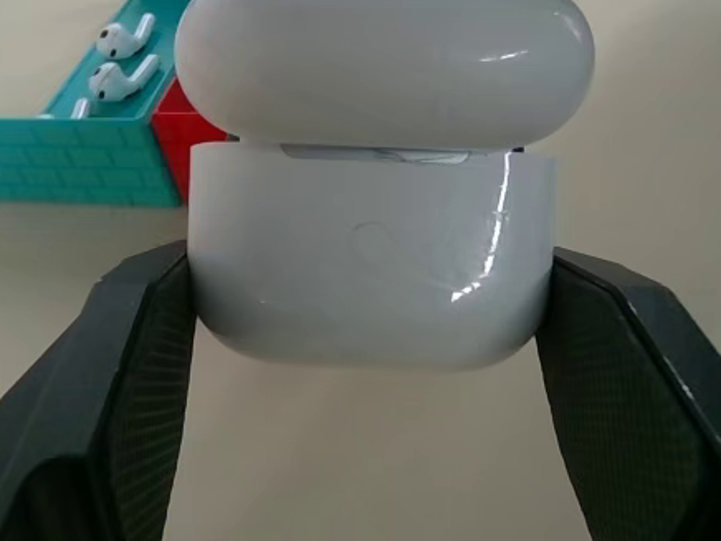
Operator: Tell me the distance between the camera and the white case @ (372, 172).
Robot: Roughly 8.5 centimetres.
Operator: Distance of point (105, 356) from the lens?
Robot: It's 6.6 centimetres away.
Operator: Depth of point (569, 344) from the viewer?
Robot: It's roughly 8.7 centimetres from the lens.
Operator: Where along the depth axis is point (156, 37), counting from the camera?
Robot: Maybe 30.1 centimetres.
Operator: In this picture, how far from the camera is point (334, 40)?
Robot: About 7.7 centimetres from the camera.
